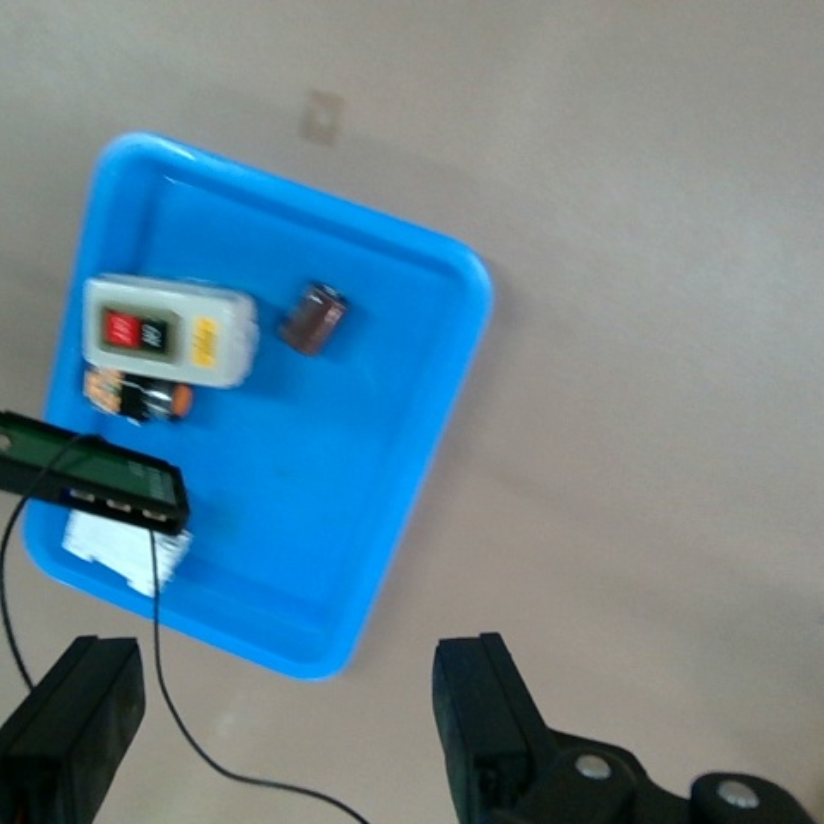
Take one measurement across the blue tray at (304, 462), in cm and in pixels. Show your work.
True size ≈ 26.2 cm
Edge pixels: (60, 343), (422, 476)
Apparent size = √((422 - 60)² + (476 - 343)²) = 386 px
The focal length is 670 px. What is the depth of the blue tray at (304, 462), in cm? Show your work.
Depth = focal length × true size / apparent size = 670 × 26.2 / 386 = 45.5 cm
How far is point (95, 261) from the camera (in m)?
0.435
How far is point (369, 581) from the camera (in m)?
0.461
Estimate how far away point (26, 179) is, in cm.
45.8
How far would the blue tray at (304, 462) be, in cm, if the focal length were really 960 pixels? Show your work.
Depth = focal length × true size / apparent size = 960 × 26.2 / 386 = 65.2 cm
